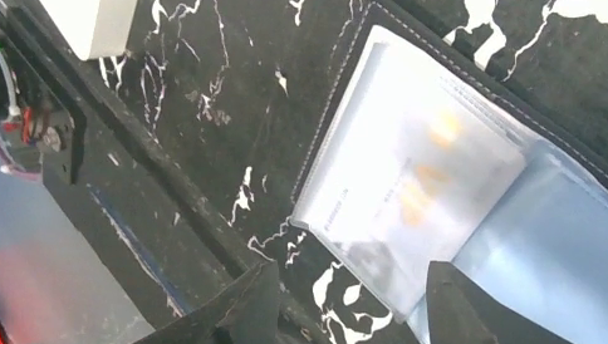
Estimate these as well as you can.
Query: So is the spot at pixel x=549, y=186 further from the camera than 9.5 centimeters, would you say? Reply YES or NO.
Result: YES
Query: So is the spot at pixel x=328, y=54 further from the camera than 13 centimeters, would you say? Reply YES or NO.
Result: YES
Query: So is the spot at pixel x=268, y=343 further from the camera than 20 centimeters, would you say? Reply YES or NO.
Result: NO
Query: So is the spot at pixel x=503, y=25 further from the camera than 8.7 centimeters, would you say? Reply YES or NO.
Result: YES
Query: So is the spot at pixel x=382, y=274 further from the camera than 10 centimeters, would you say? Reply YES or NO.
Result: YES
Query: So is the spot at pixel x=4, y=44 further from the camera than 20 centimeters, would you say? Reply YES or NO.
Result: YES
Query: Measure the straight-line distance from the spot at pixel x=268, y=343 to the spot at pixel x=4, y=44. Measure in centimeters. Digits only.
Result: 41.0
